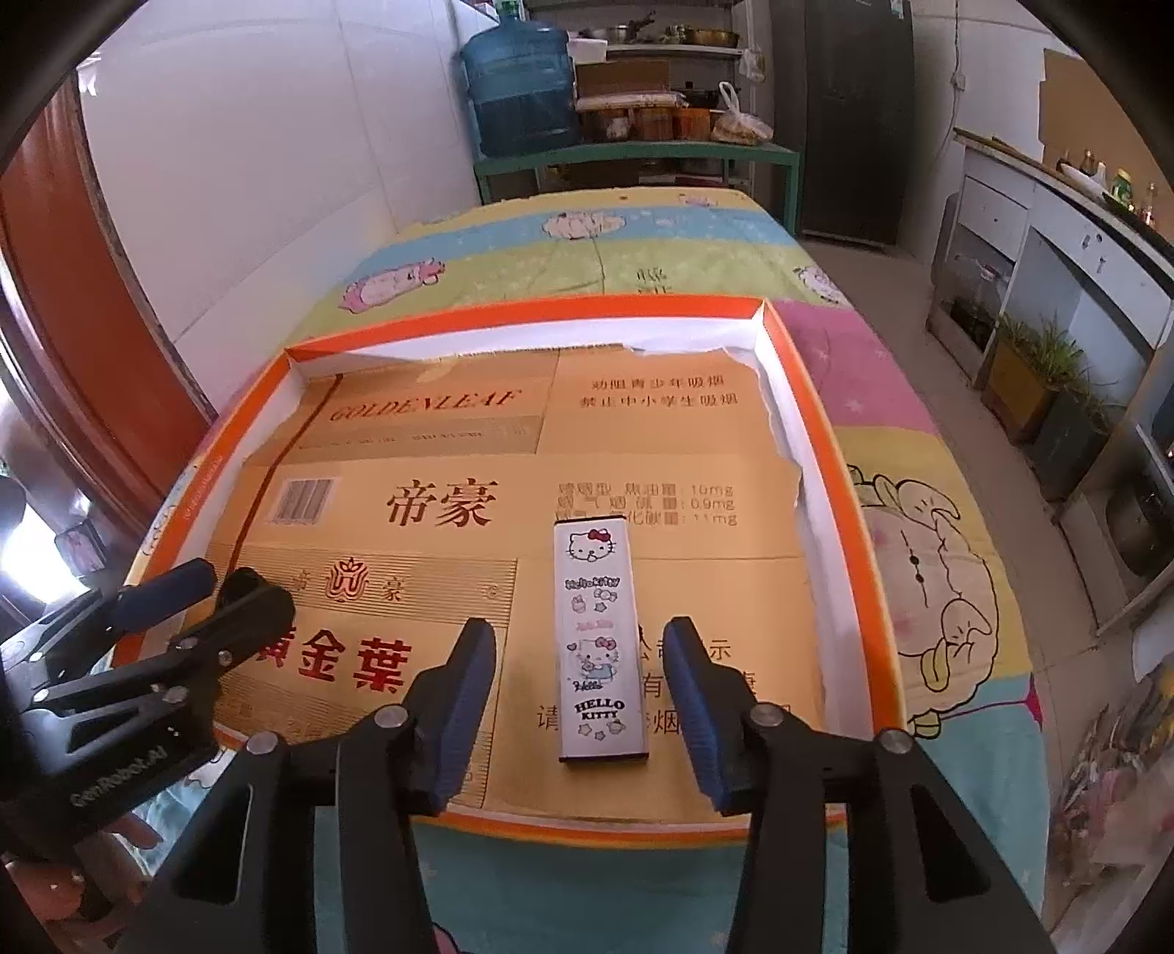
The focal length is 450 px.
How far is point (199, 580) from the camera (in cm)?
14.3
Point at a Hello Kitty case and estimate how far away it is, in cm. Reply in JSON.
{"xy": [601, 697], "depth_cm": 11.8}
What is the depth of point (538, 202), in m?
0.490
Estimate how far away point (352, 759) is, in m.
0.063
